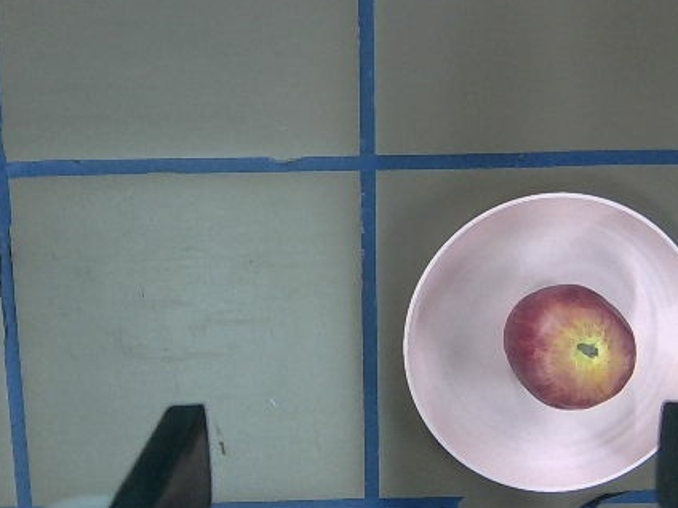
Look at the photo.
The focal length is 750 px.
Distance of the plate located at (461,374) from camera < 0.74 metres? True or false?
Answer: True
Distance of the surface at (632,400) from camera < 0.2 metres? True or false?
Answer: False
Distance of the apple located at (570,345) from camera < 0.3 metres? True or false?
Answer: False
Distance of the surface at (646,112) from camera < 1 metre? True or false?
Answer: True
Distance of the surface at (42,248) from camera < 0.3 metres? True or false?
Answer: False
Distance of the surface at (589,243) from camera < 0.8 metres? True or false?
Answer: True
